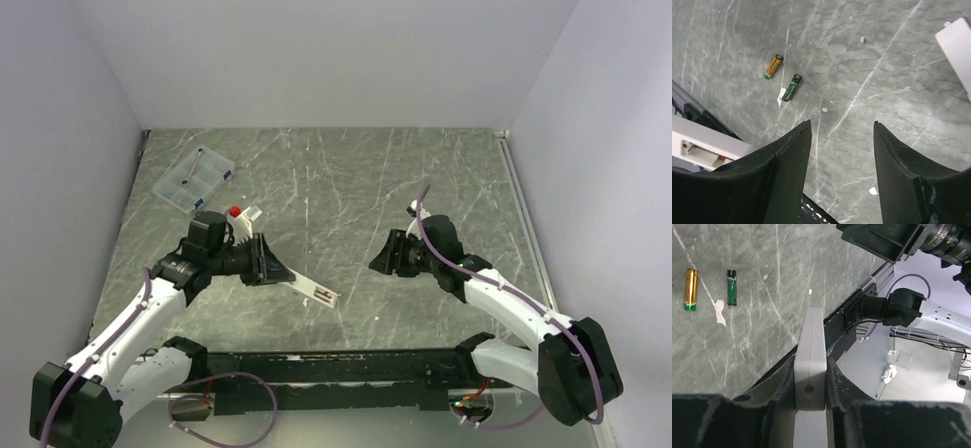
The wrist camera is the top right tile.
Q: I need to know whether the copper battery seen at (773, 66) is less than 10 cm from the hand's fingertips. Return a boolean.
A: false
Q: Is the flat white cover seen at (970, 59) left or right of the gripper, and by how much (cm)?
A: right: 9.7
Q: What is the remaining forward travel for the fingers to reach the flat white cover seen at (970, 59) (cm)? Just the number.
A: 5.0
